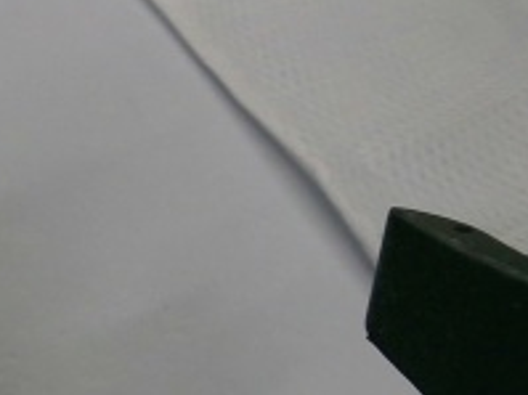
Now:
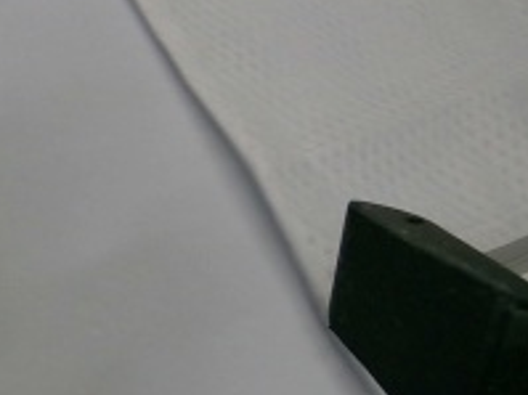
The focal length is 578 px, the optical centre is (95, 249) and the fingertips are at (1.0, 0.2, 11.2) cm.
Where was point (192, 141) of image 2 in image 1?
[250, 154]
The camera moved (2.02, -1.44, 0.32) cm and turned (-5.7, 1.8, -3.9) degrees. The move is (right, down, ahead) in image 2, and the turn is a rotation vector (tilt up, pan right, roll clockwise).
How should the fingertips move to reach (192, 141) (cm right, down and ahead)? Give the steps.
In image 1: (250, 154)
Lens distortion: small
Without the rotation = (250, 154) rotated by (5.7, -1.8, 3.9) degrees = (242, 105)
Parallax in x = 242 - 192 = 50 px
Pixels from centre = 242 - 95 = 147 px
Depth = (focal length * move right - pixels from centre * move ahead) / parallax = (578 * 2.02 - 147 * 0.32) / 50 = (1167.56 - 47.04) / 50 = 1120.52 / 50 = 22.4 cm
Right of the camera = (x - centre x) * depth / focal length = (192 - 95) * 22.4 / 578 = 3.8 cm
Down from the camera = (y - centre y) * depth / focal length = (141 - 249) * 22.4 / 578 = -4.2 cm
Offset = (right, down, depth) - fingertips = (3.8, -4.2, 22.4) - (1.0, 0.2, 11.2) = (2.8, -4.4, 11.2) cm
Between the fingers? no
